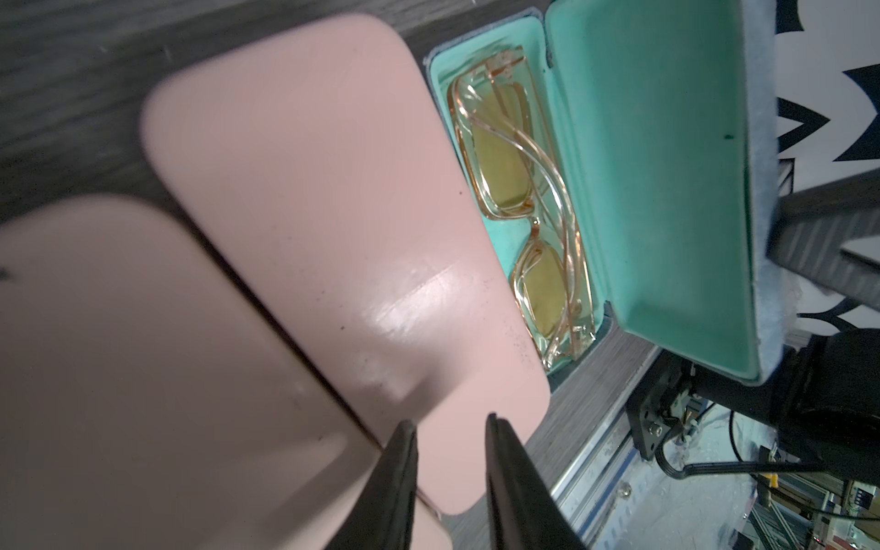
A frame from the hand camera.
* **the pink case at column 298, row 145 from gripper fingertips:** 8.7 cm
